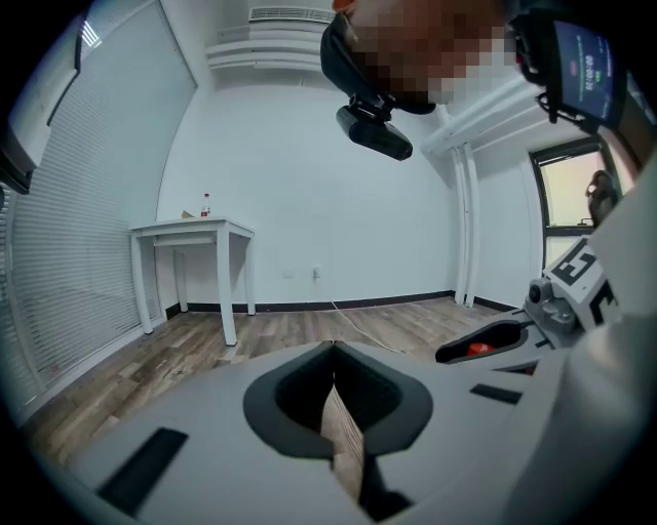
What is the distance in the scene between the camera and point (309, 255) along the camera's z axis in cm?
142.9

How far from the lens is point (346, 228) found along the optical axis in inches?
58.44

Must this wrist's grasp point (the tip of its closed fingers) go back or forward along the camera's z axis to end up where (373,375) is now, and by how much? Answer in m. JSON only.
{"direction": "back", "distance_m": 0.043}

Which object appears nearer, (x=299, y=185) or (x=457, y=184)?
(x=299, y=185)

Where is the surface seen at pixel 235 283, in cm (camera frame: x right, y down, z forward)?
(-88.4, 18.1, 129.1)

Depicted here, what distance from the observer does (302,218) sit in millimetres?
1383

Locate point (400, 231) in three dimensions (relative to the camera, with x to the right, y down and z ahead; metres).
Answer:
(0.773, -0.366, 1.625)

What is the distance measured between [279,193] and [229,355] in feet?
4.320

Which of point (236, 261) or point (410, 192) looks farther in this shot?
point (410, 192)

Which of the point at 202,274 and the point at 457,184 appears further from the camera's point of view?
the point at 457,184

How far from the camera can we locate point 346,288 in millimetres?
1538

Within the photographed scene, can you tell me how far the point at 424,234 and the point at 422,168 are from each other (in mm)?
870

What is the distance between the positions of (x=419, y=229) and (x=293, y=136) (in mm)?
1722

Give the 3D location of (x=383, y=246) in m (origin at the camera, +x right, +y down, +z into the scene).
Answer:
(0.550, -0.184, 1.590)

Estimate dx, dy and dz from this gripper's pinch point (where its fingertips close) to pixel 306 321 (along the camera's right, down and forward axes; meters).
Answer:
(-0.215, 0.423, 1.116)

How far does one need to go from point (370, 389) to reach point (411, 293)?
193.0cm

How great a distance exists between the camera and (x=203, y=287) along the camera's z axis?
1.224 m

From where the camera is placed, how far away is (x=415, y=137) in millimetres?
1584

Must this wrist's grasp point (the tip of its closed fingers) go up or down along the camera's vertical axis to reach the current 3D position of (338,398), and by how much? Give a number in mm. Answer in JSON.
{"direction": "down", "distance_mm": 478}

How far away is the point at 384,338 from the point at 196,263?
68.04 inches

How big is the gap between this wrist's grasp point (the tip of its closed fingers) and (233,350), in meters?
0.976

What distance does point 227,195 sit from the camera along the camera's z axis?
1199 millimetres

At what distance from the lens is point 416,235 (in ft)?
5.503

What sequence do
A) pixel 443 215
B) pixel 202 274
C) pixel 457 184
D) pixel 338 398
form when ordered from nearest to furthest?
pixel 338 398, pixel 202 274, pixel 457 184, pixel 443 215

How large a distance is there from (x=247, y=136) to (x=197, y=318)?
178.6cm

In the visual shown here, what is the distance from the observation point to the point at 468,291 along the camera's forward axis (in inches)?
58.40

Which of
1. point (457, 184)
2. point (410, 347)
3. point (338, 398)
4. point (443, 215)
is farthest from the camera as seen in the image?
point (443, 215)
